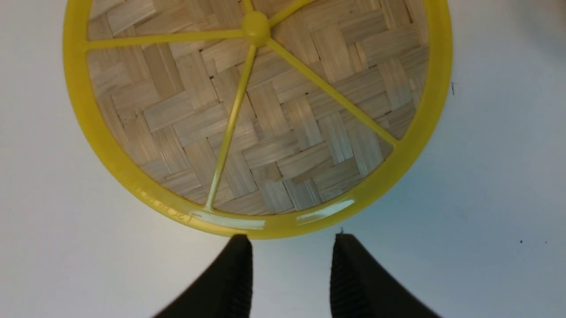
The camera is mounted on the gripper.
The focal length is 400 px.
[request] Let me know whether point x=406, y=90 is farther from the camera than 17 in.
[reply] nope
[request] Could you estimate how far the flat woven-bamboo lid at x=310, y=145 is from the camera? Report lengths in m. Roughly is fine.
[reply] It's roughly 0.22 m from the lens.
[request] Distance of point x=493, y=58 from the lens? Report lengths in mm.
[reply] Maybe 243 mm.
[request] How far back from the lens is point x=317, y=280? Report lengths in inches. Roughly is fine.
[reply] Its depth is about 9 in.
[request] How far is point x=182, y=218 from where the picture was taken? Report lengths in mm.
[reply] About 225 mm.
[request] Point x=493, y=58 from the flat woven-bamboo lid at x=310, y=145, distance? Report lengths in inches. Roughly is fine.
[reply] About 5 in apart.
